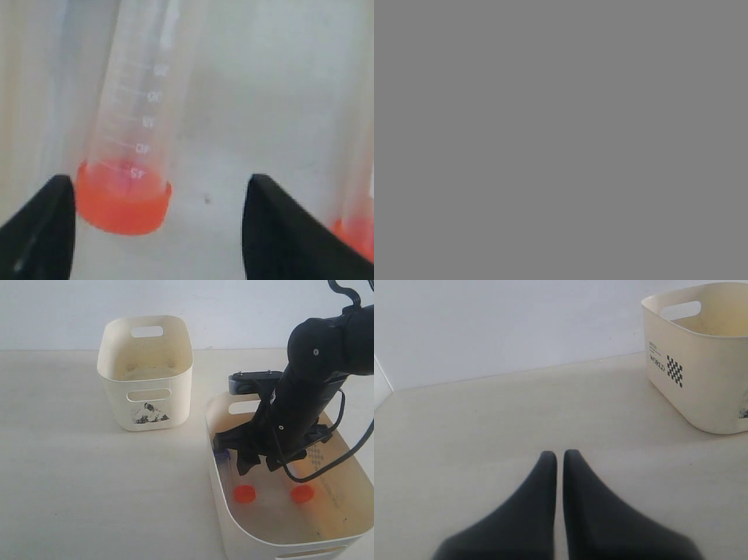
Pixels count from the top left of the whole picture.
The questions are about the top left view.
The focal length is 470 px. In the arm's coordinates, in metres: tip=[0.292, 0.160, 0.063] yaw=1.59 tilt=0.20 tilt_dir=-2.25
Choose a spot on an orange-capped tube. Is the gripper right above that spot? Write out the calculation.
Orange-capped tube: pixel (124, 205)
Going straight down, the gripper lands at: (182, 136)
Offset right in the picture ≈ -0.016 m
Offset up in the picture ≈ -0.017 m
Picture right, in the arm's axes = (cos(yaw), sin(yaw)) = (cos(1.59), sin(1.59)) = (-0.019, 1.000)
Picture up, in the arm's axes = (-sin(yaw), cos(yaw)) = (-1.000, -0.019)
Move = offset right · picture right + offset up · picture up = -0.016 · (-0.019, 1.000) + (-0.017) · (-1.000, -0.019) = (0.017, -0.016) m
Goal = tip + move = (0.292, 0.160) + (0.017, -0.016) = (0.309, 0.144) m
Length of the move = √(0.017² + (-0.016)²) = 0.023 m
Lined up (within 0.02 m)? 0.023 ≥ 0.02, so no
